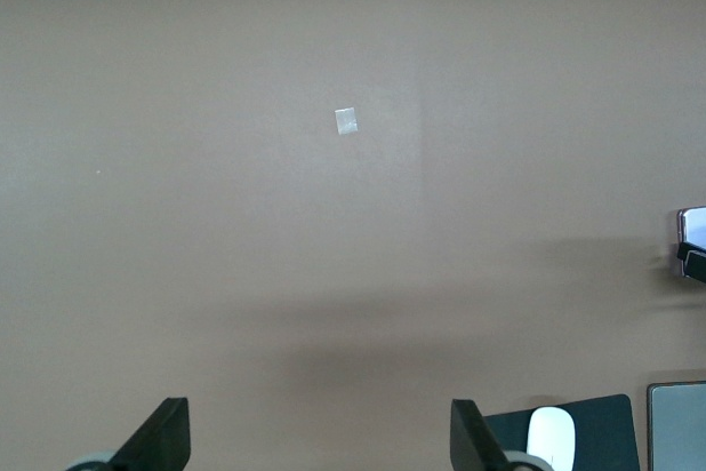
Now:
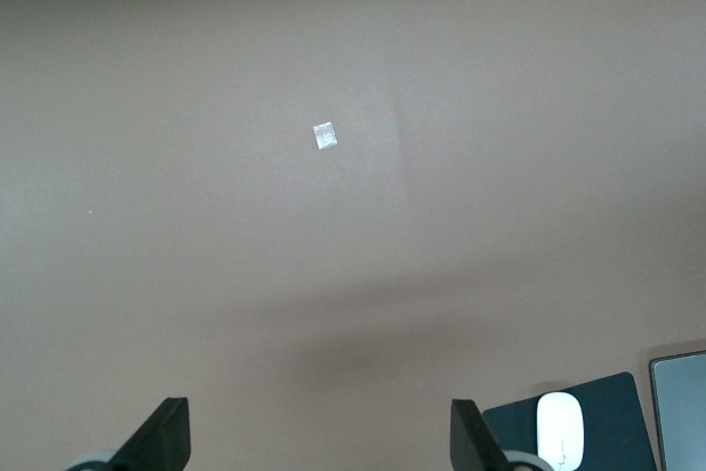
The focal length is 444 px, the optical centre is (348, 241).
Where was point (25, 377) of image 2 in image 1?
[11, 334]
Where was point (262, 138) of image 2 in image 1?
[281, 116]
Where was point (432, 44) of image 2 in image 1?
[465, 40]
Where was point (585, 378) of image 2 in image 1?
[581, 396]
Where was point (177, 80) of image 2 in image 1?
[202, 47]
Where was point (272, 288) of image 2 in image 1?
[274, 270]
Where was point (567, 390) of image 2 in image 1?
[561, 406]
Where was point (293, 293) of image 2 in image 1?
[295, 277]
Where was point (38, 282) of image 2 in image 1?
[35, 238]
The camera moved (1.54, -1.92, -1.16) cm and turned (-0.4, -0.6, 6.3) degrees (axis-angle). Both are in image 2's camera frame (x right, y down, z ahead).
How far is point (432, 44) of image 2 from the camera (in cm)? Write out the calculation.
In image 1: (465, 40)
Lens distortion: small
With the camera's turn undone = (465, 40) rotated by (0.4, 0.6, -6.3) degrees = (447, 24)
Disparity in y = 24 − 44 = -20 px
Pixels from centre = 24 − 241 = -217 px
Depth = (focal length × move down − pixels from centre × move ahead) ÷ disparity = (444 × (-1.92) − (-217) × (-1.16)) ÷ (-20) = (-852.48 − 251.72) ÷ (-20) = -1104.2 ÷ (-20) = 55.2 cm
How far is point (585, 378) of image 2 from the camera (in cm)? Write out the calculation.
In image 1: (581, 396)
Lens distortion: small
With the camera's turn undone = (581, 396) rotated by (0.4, 0.6, -6.3) degrees = (602, 367)
Disparity in x = 602 − 585 = 17 px
Pixels from centre = 602 − 348 = 254 px
Depth = (focal length × move right − pixels from centre × move ahead) ÷ disparity = (444 × 1.54 − 254 × (-1.16)) ÷ 17 = (683.76 − (-294.64)) ÷ 17 = 978.4 ÷ 17 = 57.6 cm
